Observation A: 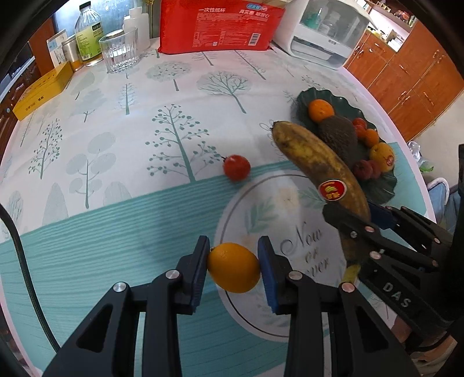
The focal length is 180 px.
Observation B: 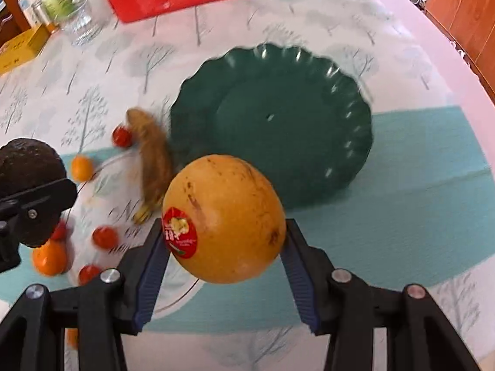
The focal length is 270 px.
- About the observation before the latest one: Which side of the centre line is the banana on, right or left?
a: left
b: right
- b: right
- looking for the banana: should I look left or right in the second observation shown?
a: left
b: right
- a: left
